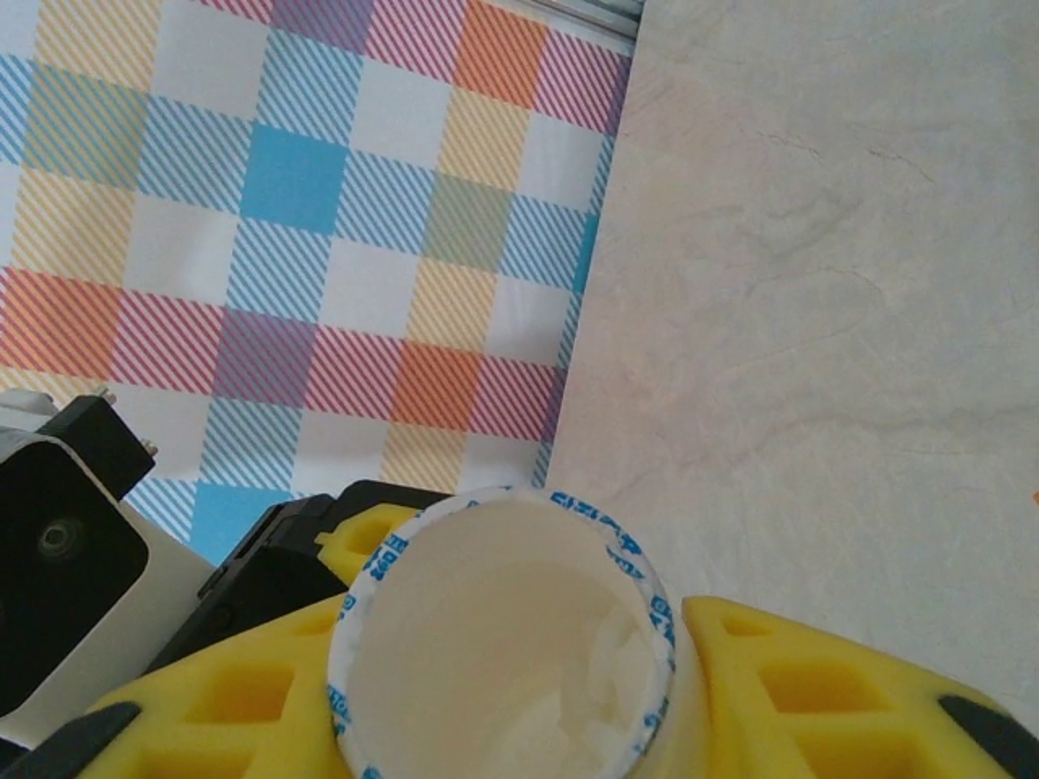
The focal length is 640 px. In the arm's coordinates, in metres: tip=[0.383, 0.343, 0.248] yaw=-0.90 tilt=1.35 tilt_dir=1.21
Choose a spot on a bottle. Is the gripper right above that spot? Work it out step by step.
Bottle: at (505, 648)
Where the gripper would land: right of the image
Error right in the image ≈ 0.012 m (measured in the arm's xy plane; from this camera angle, the point appears left of the landing spot)
Error up in the image ≈ -0.004 m
Image right, in the arm's axes = (cos(yaw), sin(yaw)) = (cos(-0.90), sin(-0.90)) = (0.622, -0.783)
Image up, in the arm's axes = (-sin(yaw), cos(yaw)) = (0.783, 0.622)
Move = error right · image right + error up · image up = 0.012 · (0.622, -0.783) + (-0.004) · (0.783, 0.622) = (0.004, -0.012) m
Target = tip + move = (0.383, 0.343) + (0.004, -0.012) = (0.387, 0.331) m
Length of the move = √(0.004² + (-0.012)²) = 0.013 m
Lined up (within 0.02 m)? 0.013 < 0.02, so yes
